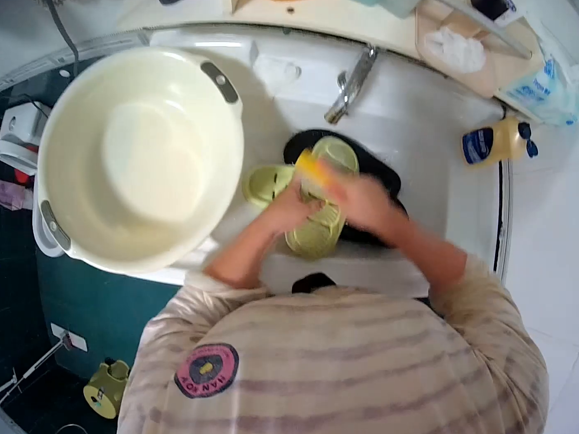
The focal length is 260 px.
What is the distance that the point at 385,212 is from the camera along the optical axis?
1.333 feet

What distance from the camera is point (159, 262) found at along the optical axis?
330mm

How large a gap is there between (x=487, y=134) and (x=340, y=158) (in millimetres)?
310

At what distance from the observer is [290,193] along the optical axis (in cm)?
41.7

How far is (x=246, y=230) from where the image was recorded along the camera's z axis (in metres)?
0.371

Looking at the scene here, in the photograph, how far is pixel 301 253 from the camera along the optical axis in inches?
16.80

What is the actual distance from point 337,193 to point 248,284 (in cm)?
21.8

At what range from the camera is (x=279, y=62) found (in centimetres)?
39.8

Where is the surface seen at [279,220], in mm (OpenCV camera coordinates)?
(-16, 6, 389)

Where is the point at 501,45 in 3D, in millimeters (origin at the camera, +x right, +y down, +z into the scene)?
(278, -230, 188)

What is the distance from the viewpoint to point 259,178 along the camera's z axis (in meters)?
0.504

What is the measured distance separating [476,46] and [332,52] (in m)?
0.258

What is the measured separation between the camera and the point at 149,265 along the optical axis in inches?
12.95

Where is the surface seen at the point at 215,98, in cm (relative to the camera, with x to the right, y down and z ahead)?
(-10.7, -16.7, 32.4)

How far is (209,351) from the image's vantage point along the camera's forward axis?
212mm
